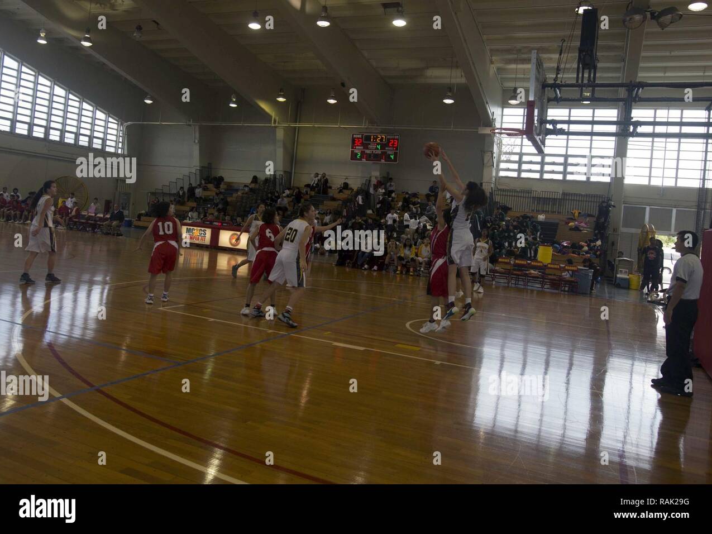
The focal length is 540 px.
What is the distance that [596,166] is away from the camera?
23366 millimetres

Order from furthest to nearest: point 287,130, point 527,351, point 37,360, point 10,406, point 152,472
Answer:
point 287,130, point 527,351, point 37,360, point 10,406, point 152,472

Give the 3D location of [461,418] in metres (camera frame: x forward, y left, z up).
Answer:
(3.94, -0.77, -1.11)

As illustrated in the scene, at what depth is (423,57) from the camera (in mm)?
21667

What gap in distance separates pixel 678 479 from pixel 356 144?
22.4 m

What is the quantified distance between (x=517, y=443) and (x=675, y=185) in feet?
76.4

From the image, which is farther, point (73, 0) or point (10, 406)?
point (73, 0)

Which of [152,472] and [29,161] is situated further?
[29,161]

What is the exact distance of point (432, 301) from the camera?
35.6ft

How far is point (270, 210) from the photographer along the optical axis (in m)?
7.30

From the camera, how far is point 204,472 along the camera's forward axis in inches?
107

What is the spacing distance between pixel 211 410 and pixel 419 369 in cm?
230

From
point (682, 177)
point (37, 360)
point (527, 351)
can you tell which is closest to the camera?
point (37, 360)

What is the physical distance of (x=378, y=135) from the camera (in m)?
24.2

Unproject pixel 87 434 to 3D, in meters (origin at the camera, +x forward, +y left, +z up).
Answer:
(3.08, 1.54, -0.96)

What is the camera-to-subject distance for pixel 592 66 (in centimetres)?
1167

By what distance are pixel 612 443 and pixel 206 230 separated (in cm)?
1819

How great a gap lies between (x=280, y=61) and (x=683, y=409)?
74.6 ft

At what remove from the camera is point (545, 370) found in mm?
5663

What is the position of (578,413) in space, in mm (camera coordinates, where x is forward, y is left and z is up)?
(4292, -1773, -1163)

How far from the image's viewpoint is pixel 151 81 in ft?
79.7

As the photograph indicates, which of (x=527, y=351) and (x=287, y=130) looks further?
(x=287, y=130)
